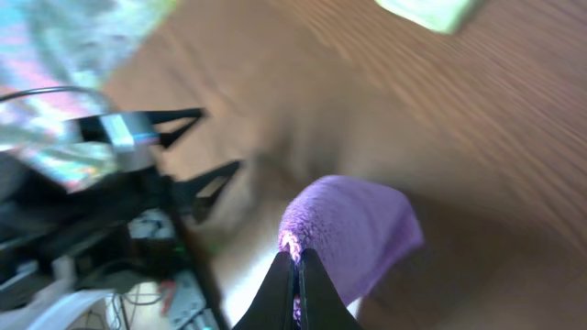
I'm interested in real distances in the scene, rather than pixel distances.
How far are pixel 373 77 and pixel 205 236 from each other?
35.5cm

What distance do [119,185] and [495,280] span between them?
0.402m

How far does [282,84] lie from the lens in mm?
500

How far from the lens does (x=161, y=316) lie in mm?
437

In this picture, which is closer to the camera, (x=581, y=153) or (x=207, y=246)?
(x=581, y=153)

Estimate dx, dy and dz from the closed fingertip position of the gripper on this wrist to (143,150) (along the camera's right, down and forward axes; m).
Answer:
(-0.163, -0.049, 0.234)

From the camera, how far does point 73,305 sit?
1.086 feet

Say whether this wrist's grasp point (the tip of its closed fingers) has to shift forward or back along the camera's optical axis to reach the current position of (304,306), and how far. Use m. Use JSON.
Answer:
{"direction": "back", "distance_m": 0.034}

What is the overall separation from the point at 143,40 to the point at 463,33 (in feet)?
2.326

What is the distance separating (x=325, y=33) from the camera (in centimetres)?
49.3

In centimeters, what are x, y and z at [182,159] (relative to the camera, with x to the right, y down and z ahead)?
(-20.0, -0.7, 55.2)

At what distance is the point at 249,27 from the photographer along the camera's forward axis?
582 millimetres

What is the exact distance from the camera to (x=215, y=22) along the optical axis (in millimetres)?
633

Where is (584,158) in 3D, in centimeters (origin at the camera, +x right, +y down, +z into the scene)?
(29.8, -0.6, 29.9)

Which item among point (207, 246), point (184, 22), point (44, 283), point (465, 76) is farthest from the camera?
point (184, 22)

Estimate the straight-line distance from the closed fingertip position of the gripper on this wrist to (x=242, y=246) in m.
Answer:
0.364

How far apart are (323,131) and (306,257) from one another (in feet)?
1.196

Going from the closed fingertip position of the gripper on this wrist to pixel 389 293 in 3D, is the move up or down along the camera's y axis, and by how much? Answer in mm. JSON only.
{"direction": "down", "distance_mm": 114}

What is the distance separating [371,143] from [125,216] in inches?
12.15

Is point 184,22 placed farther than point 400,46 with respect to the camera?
Yes

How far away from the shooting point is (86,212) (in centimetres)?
30.0

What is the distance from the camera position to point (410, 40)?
422mm

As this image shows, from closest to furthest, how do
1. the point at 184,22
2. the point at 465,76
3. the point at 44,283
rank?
the point at 44,283 < the point at 465,76 < the point at 184,22

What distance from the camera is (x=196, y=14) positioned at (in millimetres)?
674

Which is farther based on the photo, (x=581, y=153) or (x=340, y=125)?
(x=340, y=125)

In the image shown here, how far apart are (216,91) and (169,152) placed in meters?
0.151

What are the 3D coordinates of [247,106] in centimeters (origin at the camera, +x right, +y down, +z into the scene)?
(-7.6, -10.0, 52.0)
